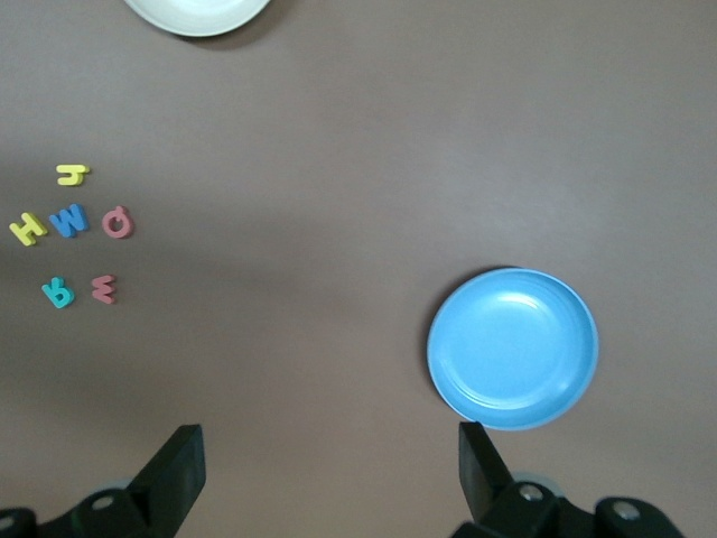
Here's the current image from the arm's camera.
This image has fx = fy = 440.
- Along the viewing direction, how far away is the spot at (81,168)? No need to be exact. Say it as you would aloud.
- fifty centimetres
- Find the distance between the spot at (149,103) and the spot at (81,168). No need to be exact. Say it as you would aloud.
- eleven centimetres
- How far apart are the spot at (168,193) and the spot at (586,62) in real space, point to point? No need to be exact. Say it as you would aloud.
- fifty centimetres
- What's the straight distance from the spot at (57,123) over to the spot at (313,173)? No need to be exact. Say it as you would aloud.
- thirty-one centimetres
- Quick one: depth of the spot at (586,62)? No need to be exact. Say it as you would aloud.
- forty-eight centimetres
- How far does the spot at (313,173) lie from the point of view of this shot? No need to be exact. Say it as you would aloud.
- fifty centimetres
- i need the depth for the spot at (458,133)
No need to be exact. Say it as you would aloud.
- forty-nine centimetres
